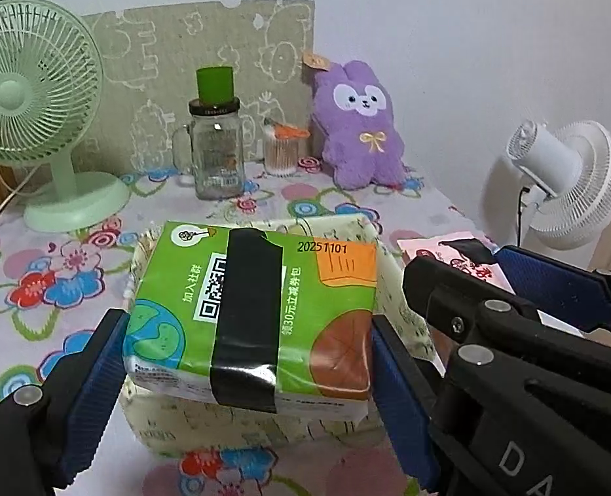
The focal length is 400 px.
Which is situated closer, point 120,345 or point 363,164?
point 120,345

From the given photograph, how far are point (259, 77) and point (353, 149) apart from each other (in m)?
0.205

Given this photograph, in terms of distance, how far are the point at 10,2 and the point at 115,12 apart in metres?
0.243

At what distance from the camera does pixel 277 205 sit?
0.566m

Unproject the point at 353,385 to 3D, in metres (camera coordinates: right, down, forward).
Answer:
(0.013, 0.037, 0.103)

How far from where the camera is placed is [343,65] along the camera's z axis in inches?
25.16

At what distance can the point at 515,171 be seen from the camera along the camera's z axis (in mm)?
906

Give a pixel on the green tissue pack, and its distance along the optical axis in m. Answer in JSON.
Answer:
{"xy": [249, 319], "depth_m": 0.111}

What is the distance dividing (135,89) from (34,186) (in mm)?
250

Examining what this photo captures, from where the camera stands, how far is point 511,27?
69.5cm

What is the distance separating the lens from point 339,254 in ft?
0.414

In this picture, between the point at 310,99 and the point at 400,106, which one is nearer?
the point at 310,99

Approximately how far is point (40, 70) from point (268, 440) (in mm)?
423

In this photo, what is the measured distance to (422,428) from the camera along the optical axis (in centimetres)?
7.0

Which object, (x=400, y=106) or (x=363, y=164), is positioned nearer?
(x=363, y=164)

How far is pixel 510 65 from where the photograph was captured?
2.439 feet

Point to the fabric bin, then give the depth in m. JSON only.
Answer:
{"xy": [240, 427], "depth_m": 0.230}

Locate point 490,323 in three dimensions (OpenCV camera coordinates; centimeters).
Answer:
(4.0, 1.7, 8.0)

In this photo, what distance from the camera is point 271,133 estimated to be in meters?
0.615
